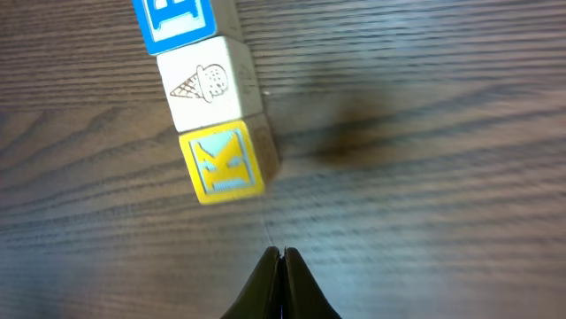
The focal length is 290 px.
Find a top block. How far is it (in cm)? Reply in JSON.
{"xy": [179, 22], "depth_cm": 10.6}
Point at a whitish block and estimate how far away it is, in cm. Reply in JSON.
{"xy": [207, 71], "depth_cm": 10.9}
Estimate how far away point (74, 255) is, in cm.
18.5
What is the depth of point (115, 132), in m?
0.158
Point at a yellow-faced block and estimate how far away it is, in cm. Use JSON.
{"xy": [228, 150], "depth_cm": 11.5}
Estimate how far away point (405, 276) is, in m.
0.141
